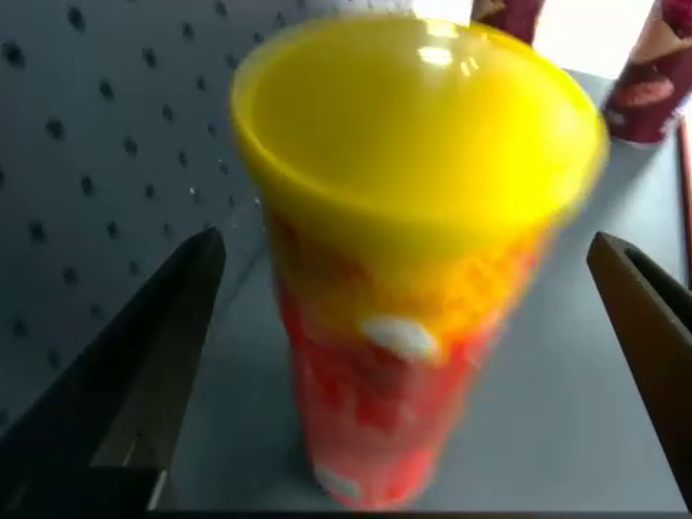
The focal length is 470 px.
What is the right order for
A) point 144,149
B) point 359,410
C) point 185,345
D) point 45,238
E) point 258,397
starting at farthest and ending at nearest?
point 258,397 → point 144,149 → point 45,238 → point 359,410 → point 185,345

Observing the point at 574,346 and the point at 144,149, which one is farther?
the point at 574,346

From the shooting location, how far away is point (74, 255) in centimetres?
19.8

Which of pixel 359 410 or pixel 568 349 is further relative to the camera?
pixel 568 349

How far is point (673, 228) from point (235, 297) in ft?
1.095

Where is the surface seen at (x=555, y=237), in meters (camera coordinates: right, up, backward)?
(0.159, 0.017, -0.347)

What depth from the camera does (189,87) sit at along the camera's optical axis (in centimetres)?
23.9

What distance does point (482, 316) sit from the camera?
0.105 m

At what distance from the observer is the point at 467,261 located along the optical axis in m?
0.083

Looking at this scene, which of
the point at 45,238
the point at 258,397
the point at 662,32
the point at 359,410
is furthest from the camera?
the point at 662,32

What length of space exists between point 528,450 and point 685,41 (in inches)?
13.15

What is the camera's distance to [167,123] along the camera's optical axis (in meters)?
0.232

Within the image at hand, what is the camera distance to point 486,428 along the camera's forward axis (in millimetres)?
257

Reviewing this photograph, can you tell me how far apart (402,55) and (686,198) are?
39.0 centimetres

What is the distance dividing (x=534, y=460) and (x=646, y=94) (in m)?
0.325

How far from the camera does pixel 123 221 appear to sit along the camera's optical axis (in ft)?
0.719

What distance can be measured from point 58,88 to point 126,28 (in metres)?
0.040

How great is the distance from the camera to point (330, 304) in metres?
0.100

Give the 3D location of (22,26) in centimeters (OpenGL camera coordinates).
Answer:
(-10.3, 7.4, -15.7)

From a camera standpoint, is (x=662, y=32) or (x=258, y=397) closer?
(x=258, y=397)

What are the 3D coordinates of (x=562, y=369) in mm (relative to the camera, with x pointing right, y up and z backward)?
(132, -67, -278)

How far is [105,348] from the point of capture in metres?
0.083

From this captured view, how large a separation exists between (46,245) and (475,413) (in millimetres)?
223
